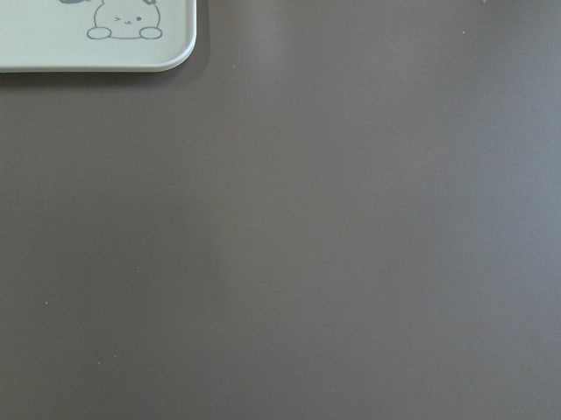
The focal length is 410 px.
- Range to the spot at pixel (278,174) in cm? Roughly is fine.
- About 31cm
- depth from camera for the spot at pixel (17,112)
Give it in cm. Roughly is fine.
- About 31cm
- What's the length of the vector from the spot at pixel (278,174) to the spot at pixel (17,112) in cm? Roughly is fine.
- About 21cm
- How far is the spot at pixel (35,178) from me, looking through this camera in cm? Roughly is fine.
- About 30cm
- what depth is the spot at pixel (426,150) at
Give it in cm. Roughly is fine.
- About 33cm
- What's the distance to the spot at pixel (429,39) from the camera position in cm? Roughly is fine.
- About 36cm
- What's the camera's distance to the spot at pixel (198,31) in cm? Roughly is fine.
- About 34cm
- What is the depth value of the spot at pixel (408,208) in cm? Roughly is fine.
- About 32cm
